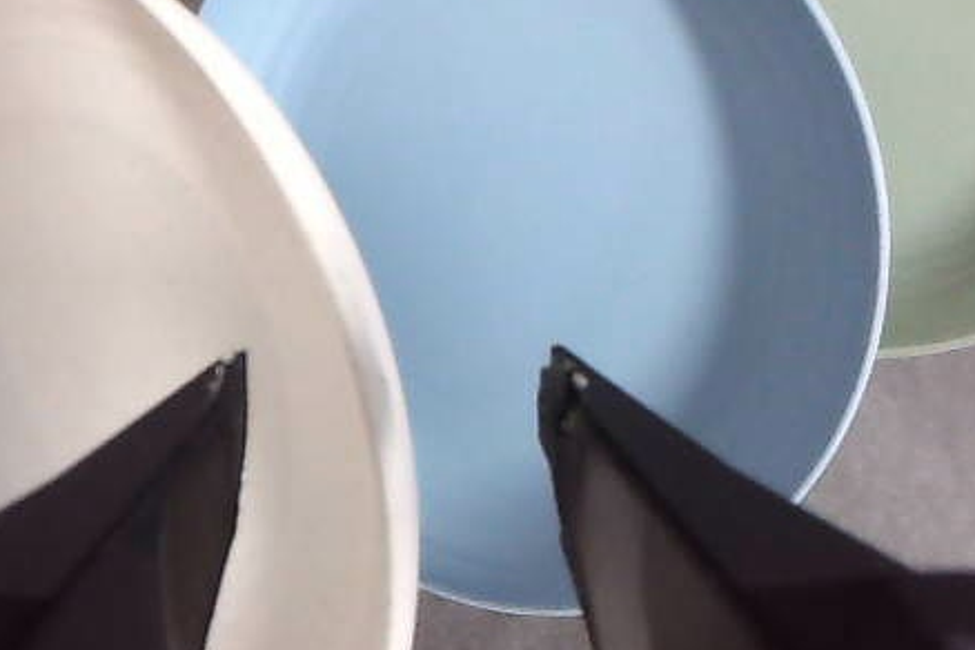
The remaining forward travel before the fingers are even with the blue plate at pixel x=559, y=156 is 14 centimetres.
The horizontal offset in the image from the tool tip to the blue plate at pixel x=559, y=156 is 4 centimetres right.
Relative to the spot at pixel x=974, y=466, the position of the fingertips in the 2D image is higher.
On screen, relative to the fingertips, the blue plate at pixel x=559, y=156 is higher.
